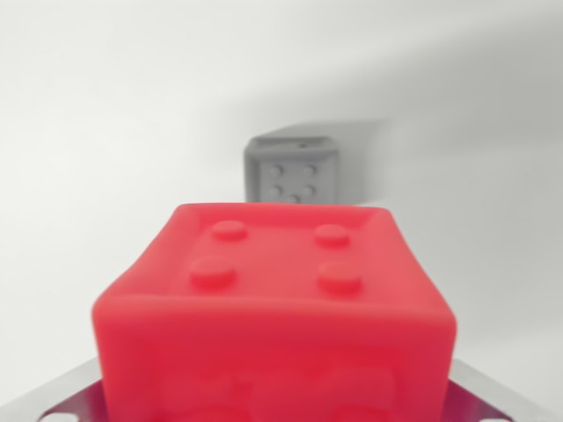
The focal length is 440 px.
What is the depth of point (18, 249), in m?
0.324
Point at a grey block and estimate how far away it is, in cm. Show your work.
Pixel: (288, 169)
Opposite edges: (245, 170), (337, 170)
Size in pixels = 337 - 245 = 92 px
Physical size ≈ 5.2 cm
Depth = focal length * physical size / size in pixels = 440 * 5.2 / 92 = 24.9 cm
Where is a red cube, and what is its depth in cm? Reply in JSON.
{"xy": [259, 312], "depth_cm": 6.7}
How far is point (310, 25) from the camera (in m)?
0.278
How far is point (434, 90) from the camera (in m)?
0.289
